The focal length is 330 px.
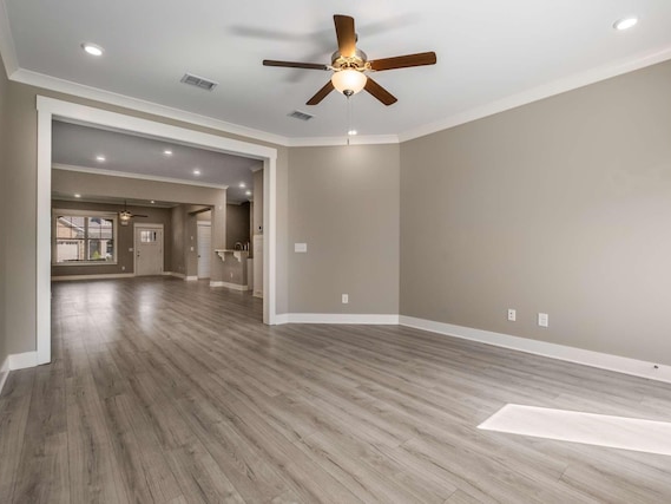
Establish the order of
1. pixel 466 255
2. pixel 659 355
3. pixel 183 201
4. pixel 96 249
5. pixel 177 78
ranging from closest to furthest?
pixel 659 355 → pixel 177 78 → pixel 466 255 → pixel 183 201 → pixel 96 249

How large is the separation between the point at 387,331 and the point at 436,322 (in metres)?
0.68

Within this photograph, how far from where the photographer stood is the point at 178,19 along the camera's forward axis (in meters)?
2.46

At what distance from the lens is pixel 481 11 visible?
2.32m

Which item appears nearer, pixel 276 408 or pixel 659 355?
pixel 276 408

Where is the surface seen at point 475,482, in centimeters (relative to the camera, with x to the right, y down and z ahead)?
(69, 113, 160)

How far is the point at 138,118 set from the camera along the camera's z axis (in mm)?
3822

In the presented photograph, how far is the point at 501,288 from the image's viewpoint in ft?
12.4

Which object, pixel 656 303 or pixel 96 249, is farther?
pixel 96 249

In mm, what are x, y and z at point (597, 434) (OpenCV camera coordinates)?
(1626, 1134, 1992)

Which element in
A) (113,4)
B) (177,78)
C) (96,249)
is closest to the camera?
(113,4)

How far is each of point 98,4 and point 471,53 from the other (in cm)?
288

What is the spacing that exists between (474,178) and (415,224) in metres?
1.01

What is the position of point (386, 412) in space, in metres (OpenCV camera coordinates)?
(0.36, 1.13, 2.29)

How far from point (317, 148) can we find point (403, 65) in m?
2.79

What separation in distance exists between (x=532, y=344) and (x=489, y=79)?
2.82m

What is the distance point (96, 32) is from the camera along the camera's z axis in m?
2.62

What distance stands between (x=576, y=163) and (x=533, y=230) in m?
0.76

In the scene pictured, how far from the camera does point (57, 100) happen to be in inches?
132

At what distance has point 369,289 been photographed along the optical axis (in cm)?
498

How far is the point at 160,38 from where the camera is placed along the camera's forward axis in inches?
106

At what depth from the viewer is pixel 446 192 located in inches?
170

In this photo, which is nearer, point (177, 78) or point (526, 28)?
point (526, 28)
